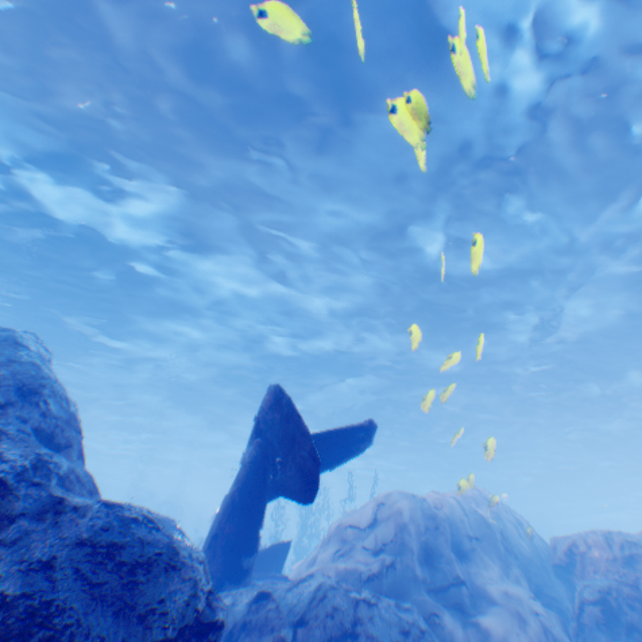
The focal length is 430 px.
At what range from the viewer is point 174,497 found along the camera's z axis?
8011cm

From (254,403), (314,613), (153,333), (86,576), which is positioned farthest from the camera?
(254,403)

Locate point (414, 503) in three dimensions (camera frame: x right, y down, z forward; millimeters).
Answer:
(2518, 4776, 11715)

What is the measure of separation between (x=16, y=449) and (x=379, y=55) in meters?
10.9

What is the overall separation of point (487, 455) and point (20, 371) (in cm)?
972

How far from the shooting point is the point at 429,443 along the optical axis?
3897 centimetres

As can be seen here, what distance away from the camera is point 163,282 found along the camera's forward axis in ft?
67.7

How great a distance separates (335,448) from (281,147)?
30.2 ft

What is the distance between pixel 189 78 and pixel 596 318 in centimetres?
1953

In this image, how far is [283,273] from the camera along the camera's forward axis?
18995mm

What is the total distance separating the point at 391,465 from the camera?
4743cm

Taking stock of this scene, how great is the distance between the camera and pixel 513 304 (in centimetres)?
1923

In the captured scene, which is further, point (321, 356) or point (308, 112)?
point (321, 356)

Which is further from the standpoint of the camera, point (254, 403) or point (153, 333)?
point (254, 403)

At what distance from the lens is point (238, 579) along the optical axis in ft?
29.4

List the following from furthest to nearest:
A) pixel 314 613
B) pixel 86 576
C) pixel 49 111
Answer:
pixel 49 111, pixel 314 613, pixel 86 576

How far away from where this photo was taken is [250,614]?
771 centimetres

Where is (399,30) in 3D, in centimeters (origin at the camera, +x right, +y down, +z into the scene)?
(193, -707, 983)

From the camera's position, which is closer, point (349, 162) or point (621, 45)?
point (621, 45)

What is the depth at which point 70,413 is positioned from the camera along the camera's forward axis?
23.8 feet

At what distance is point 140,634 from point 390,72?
39.0 feet

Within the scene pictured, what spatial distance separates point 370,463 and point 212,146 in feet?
133

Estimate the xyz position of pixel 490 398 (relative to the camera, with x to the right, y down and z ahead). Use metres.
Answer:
(11.48, 5.13, 28.97)
